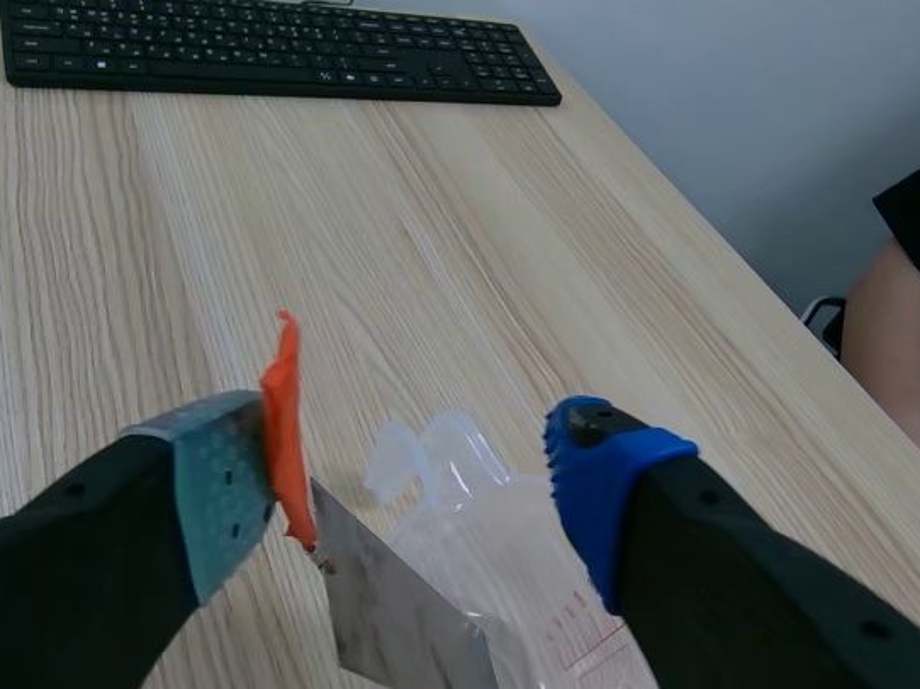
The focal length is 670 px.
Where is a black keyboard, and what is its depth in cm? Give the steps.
Position in the image: (202, 46)
Endpoints: (4, 39), (537, 58)
Apparent span = √((537 - 4)² + (58 - 39)²) = 533 px
Real span ≈ 41.7 cm
Distance = focal length · real span / apparent span = 670 · 41.7 / 533 = 52.4 cm
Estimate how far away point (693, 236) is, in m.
0.52
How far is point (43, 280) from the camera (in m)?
0.33
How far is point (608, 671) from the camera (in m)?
0.28
